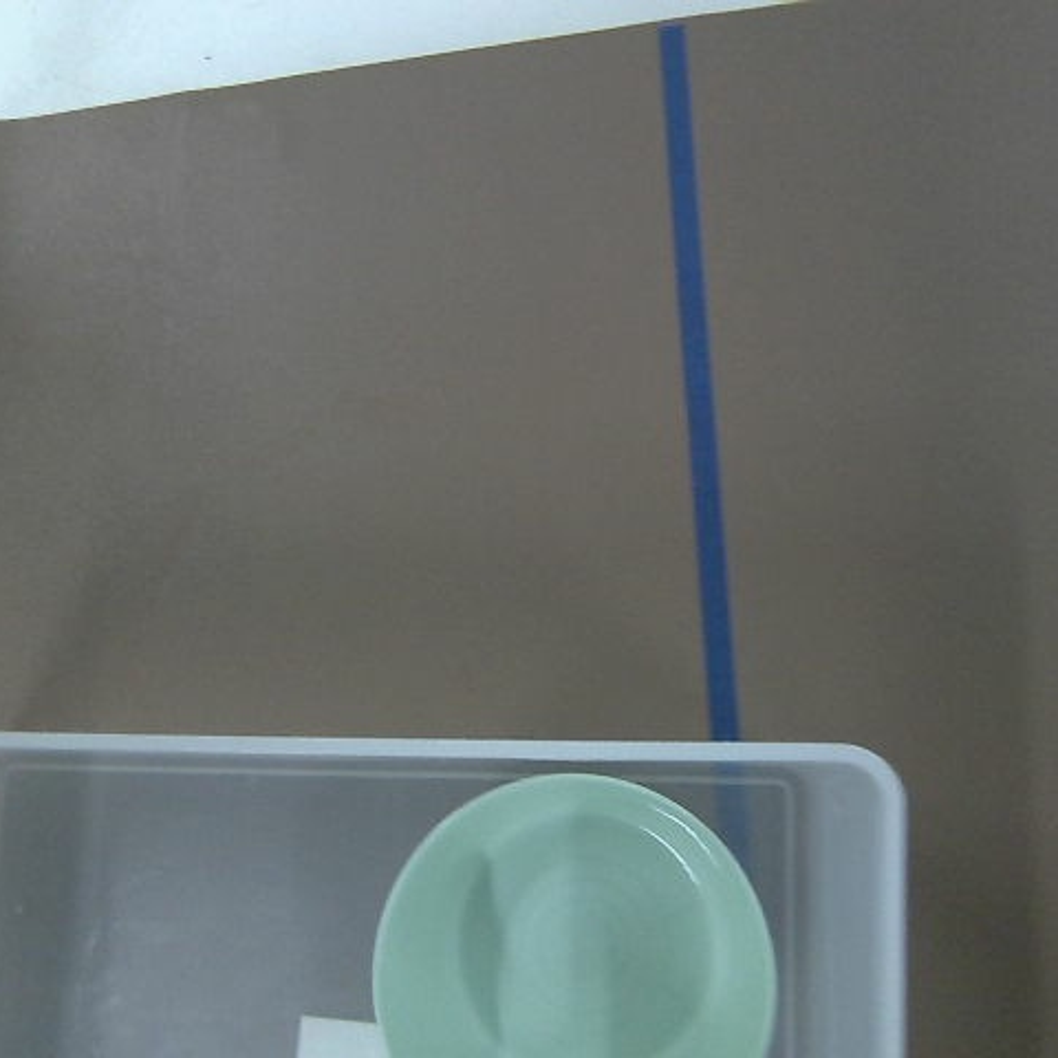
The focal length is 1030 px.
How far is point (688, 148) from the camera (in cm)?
37.0
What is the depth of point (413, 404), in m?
0.370
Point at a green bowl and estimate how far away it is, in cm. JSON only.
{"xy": [567, 920], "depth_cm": 33.0}
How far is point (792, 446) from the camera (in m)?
0.346
